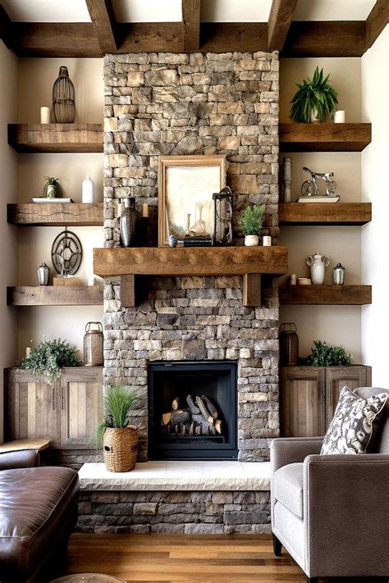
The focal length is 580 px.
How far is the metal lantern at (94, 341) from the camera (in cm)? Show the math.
Endpoints: (93, 321), (93, 366)
Real span ≈ 35.2 cm
Span in the image = 366 - 321 = 45 px
Distance = focal length · real span / span in the image = 580 · 35.2 / 45 = 453.7 cm
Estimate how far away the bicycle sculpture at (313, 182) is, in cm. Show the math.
Endpoints: (301, 186), (336, 186)
Real span ≈ 28.1 cm
Span in the image = 336 - 301 = 35 px
Distance = focal length · real span / span in the image = 580 · 28.1 / 35 = 465.7 cm
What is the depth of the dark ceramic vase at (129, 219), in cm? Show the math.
Endpoints: (130, 196), (126, 247)
Real span ≈ 36.6 cm
Span in the image = √((130 - 126)² + (247 - 196)²) = 51 px
Distance = focal length · real span / span in the image = 580 · 36.6 / 51 = 416.2 cm
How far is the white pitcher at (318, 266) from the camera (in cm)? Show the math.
Endpoints: (318, 252), (318, 284)
Real span ≈ 25.6 cm
Span in the image = 284 - 252 = 32 px
Distance = focal length · real span / span in the image = 580 · 25.6 / 32 = 464.0 cm
